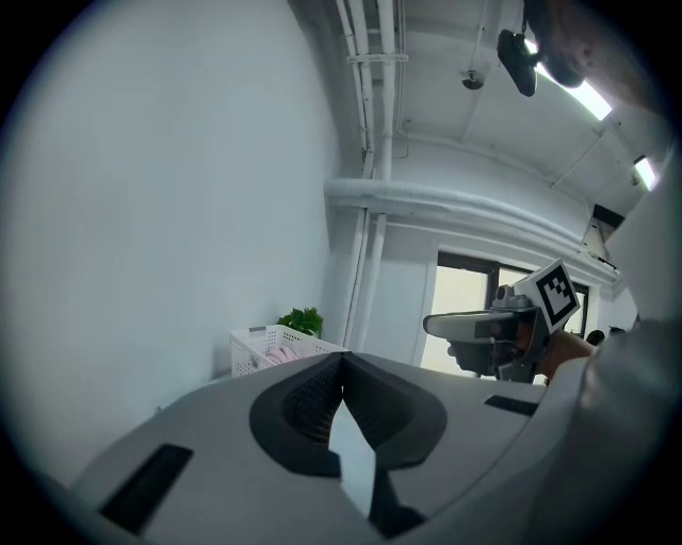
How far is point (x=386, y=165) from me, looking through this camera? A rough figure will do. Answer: 131 centimeters
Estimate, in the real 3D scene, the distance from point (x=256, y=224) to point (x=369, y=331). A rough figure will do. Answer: 143 centimeters
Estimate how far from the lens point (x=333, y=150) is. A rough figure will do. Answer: 137 centimeters
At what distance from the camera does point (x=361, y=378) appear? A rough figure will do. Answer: 8 centimeters
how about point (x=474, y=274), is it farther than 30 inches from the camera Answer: yes
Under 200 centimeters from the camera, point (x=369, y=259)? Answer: yes
